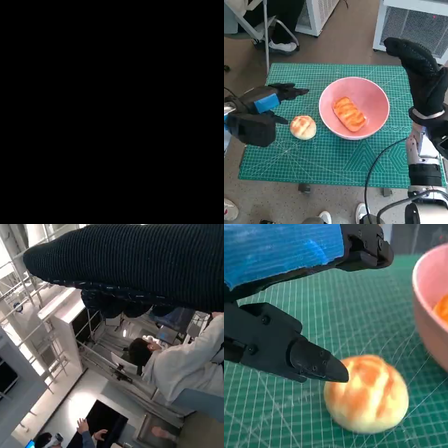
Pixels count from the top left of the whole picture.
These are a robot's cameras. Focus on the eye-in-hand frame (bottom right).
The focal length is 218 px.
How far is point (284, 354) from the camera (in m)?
0.091
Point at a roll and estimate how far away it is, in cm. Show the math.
Location: (367, 393)
Edges: (345, 429), (389, 364)
Span in the image = sqrt((389 - 345)^2 + (429 - 364)^2) = 78 px
True span ≈ 7.4 cm
Depth = focal length * true span / span in the image = 218 * 7.4 / 78 = 20.7 cm
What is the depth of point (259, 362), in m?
0.081
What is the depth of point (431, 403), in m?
0.232
